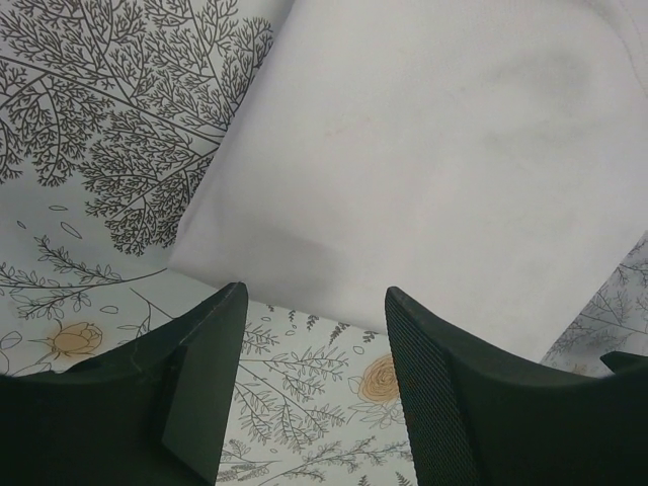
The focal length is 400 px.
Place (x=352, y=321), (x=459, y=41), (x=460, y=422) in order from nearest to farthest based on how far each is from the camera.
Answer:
1. (x=460, y=422)
2. (x=459, y=41)
3. (x=352, y=321)

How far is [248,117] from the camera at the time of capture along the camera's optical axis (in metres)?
0.148

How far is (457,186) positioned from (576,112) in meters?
0.069

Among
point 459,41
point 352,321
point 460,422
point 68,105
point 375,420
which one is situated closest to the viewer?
point 460,422

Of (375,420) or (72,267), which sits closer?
(72,267)

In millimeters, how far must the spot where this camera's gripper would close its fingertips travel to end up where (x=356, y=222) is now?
46

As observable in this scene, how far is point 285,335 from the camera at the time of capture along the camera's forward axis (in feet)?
0.684

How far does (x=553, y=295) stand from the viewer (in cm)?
24.4

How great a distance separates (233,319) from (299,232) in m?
0.053

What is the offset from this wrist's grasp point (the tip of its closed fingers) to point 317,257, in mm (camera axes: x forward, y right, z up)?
(28, 2, 13)

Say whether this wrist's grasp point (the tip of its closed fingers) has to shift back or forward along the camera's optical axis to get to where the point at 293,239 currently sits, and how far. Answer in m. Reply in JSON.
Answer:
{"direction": "forward", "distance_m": 0.020}

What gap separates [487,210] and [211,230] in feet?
0.449

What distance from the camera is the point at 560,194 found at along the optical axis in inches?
8.39

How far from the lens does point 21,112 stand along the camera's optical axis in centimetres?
13.3

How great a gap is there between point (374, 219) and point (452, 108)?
5.8 centimetres

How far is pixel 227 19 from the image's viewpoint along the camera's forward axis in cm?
14.1

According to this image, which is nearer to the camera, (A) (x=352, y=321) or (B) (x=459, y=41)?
(B) (x=459, y=41)

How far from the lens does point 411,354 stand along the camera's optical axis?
107mm

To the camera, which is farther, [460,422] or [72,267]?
[72,267]

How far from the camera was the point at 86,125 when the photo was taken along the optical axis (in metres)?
0.140

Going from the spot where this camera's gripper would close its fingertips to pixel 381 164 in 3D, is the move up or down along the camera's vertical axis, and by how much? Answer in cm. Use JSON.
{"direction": "up", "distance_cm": 5.4}

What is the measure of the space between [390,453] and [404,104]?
0.786 feet

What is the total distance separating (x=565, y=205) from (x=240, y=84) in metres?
0.183

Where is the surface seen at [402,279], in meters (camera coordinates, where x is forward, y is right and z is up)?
(0.200, 0.043, -0.017)

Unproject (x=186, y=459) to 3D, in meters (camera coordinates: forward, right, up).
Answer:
(0.086, -0.028, -0.046)

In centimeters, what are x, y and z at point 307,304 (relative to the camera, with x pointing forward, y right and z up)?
(18.5, -0.4, -2.7)

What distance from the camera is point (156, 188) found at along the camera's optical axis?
0.157 metres
